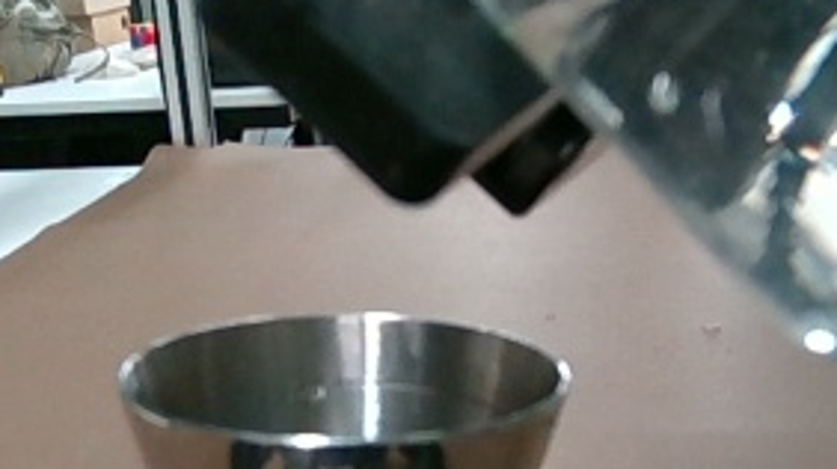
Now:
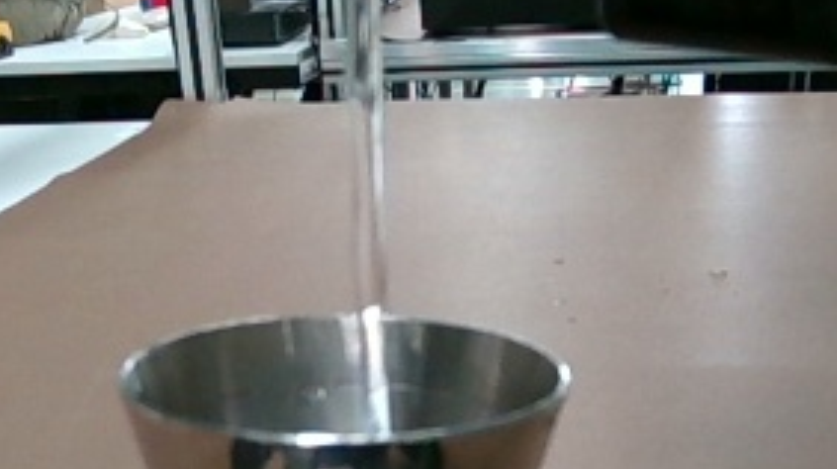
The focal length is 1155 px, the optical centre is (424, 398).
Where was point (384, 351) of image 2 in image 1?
moved
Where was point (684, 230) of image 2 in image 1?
[676, 282]
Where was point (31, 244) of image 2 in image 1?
[19, 301]
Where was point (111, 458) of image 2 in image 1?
out of view
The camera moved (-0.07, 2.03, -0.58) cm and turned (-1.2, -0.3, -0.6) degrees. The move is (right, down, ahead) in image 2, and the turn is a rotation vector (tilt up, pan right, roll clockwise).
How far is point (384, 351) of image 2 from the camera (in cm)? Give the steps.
Same point in image 1: it moved, so can't triangulate
Estimated depth ≈ 13.7 cm
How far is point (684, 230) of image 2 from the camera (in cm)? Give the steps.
Same point in image 1: (676, 282)
Lens distortion: small
Without the rotation = (676, 282) rotated by (1.2, 0.3, 0.6) degrees = (684, 260)
Shift in y = 260 − 230 = 30 px
Pixels from centre = 260 − 398 = -138 px
Depth = (focal length × move down − pixels from centre × move ahead) ÷ shift = (1155 × 2.03 − (-138) × (-0.58)) ÷ 30 = (2344.65 − 80.04) ÷ 30 = 2264.61 ÷ 30 = 75.5 cm
